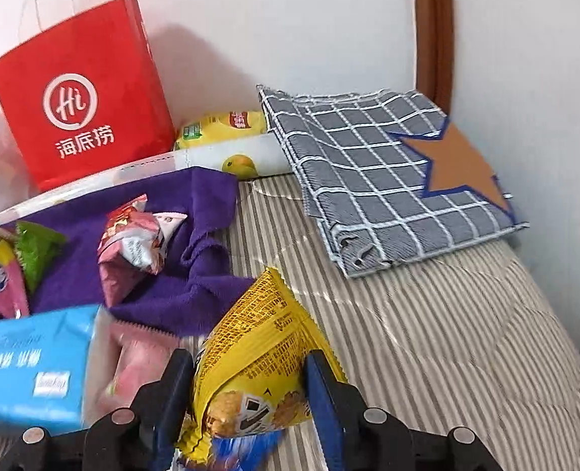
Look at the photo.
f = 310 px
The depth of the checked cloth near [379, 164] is 34.2 centimetres.
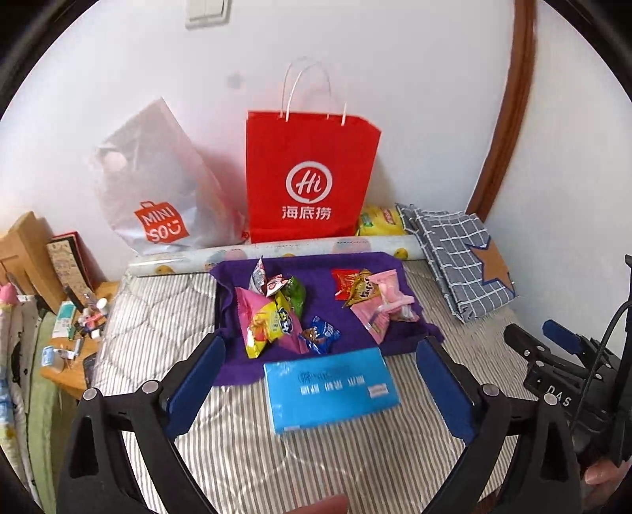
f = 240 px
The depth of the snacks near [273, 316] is 31.7 centimetres.
